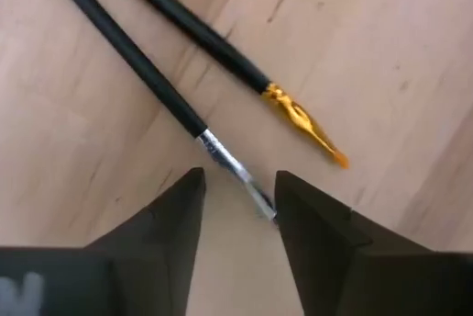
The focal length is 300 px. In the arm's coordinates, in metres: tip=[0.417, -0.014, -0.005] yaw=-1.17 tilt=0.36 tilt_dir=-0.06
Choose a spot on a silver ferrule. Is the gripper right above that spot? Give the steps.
Silver ferrule: at (227, 160)
Going straight down, the gripper lands at: (242, 200)
Gap right in the picture ≈ -0.007 m
Gap up in the picture ≈ 0.015 m
Picture right, in the arm's axes = (cos(yaw), sin(yaw)) = (cos(-1.17), sin(-1.17)) = (0.390, -0.921)
Picture up, in the arm's axes = (-sin(yaw), cos(yaw)) = (0.921, 0.390)
Move = gap right × picture right + gap up × picture up = -0.007 × (0.390, -0.921) + 0.015 × (0.921, 0.390) = (0.011, 0.012) m
New position = tip + move = (0.417, -0.014) + (0.011, 0.012) = (0.428, -0.002) m
Distance to move = √(0.011² + 0.012²) = 0.016 m
Lined up (within 0.02 m)? 0.016 < 0.02, so yes
